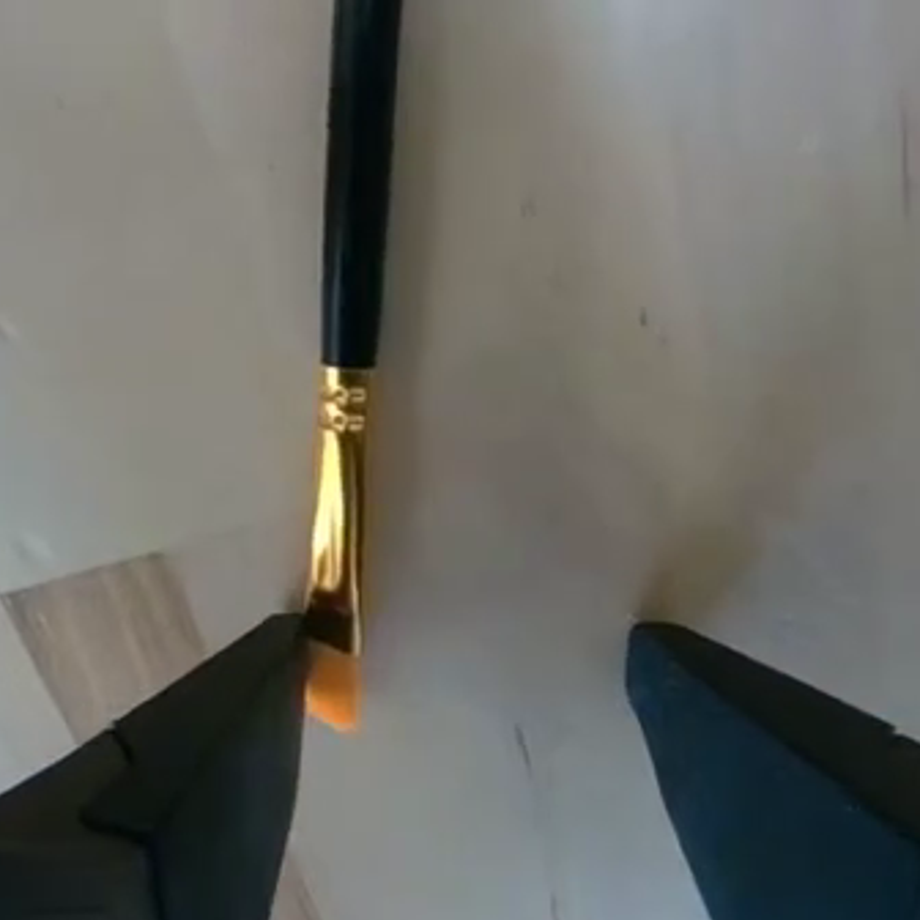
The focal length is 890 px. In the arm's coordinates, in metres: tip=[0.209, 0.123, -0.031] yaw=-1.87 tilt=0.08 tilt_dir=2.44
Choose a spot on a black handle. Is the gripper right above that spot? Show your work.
Black handle: at (349, 119)
Where the gripper would land: (477, 639)
Offset right in the image ≈ -0.015 m
Offset up in the image ≈ 0.061 m
Image right, in the arm's axes = (cos(yaw), sin(yaw)) = (cos(-1.87), sin(-1.87)) = (-0.295, -0.956)
Image up, in the arm's axes = (-sin(yaw), cos(yaw)) = (0.956, -0.295)
Move = offset right · image right + offset up · image up = -0.015 · (-0.295, -0.956) + 0.061 · (0.956, -0.295) = (0.063, -0.004) m
Goal = tip + move = (0.209, 0.123) + (0.063, -0.004) = (0.272, 0.119) m
Distance to move = √(0.063² + (-0.004)²) = 0.063 m
Lined up (within 0.02 m)? 0.063 ≥ 0.02, so no
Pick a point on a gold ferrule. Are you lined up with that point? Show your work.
Gold ferrule: at (338, 535)
Where the gripper would land: (477, 639)
Offset right in the image ≈ -0.017 m
Offset up in the image ≈ 0.016 m
Image right, in the arm's axes = (cos(yaw), sin(yaw)) = (cos(-1.87), sin(-1.87)) = (-0.295, -0.956)
Image up, in the arm's axes = (-sin(yaw), cos(yaw)) = (0.956, -0.295)
Move = offset right · image right + offset up · image up = -0.017 · (-0.295, -0.956) + 0.016 · (0.956, -0.295) = (0.020, 0.012) m
Goal = tip + move = (0.209, 0.123) + (0.020, 0.012) = (0.229, 0.135) m
Distance to move = √(0.020² + 0.012²) = 0.023 m
Lined up (within 0.02 m)? 0.023 ≥ 0.02, so no
